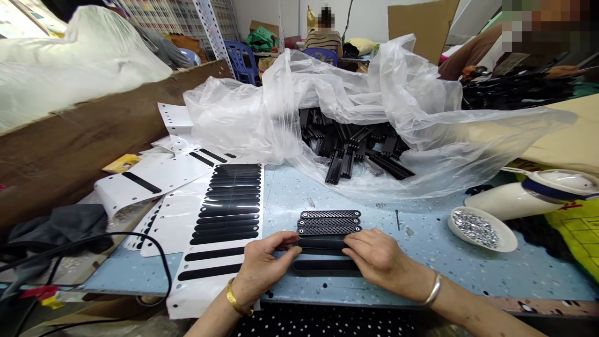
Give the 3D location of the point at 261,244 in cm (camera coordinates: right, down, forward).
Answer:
(-7.0, 16.5, 23.6)

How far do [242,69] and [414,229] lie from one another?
2774mm

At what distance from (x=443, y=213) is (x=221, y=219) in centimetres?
55.7

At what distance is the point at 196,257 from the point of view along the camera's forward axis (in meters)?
0.283

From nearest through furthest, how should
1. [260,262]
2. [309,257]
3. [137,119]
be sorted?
[260,262]
[309,257]
[137,119]

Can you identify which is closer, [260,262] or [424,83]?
[260,262]

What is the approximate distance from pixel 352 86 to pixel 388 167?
372mm

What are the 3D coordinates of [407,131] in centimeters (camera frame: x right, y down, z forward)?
(23.4, -10.9, 33.8)

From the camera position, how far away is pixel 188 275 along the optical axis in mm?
271

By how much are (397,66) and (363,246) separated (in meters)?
0.396

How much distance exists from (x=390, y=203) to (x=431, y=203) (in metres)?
0.119

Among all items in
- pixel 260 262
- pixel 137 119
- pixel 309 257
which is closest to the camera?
pixel 260 262

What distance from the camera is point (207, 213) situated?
0.344 metres

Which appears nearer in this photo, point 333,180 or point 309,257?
point 309,257

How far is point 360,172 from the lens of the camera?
0.468m

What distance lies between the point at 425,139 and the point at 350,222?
35.0cm

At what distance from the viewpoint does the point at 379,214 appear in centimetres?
36.9

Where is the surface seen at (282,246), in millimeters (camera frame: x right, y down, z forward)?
(-46, 212, 294)

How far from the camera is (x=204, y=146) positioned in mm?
442

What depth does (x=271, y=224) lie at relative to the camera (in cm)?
34.0

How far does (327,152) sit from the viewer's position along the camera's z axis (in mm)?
465

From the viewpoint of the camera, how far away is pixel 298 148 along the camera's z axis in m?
0.428
